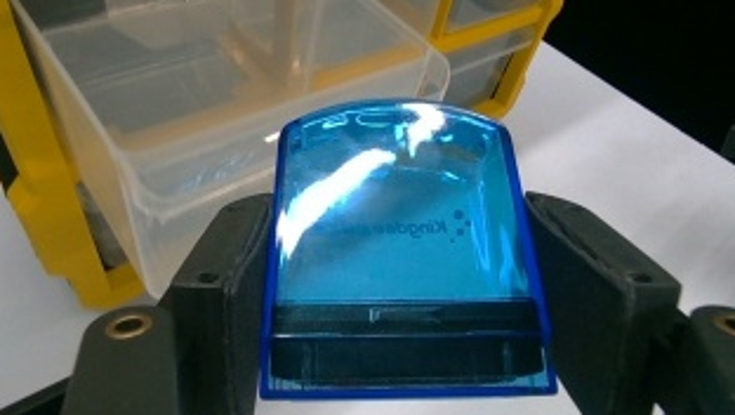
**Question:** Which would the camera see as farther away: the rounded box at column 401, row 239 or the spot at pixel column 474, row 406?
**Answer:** The spot at pixel column 474, row 406

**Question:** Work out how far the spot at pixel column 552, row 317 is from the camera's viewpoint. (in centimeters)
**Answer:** About 8.9 cm

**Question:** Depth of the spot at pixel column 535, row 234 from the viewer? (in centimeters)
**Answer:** About 9.3 cm

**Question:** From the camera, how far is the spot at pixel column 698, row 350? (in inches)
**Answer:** About 2.5 in

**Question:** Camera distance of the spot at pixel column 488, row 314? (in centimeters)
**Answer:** About 8.6 cm

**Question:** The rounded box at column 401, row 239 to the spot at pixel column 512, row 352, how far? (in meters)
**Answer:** About 0.026 m

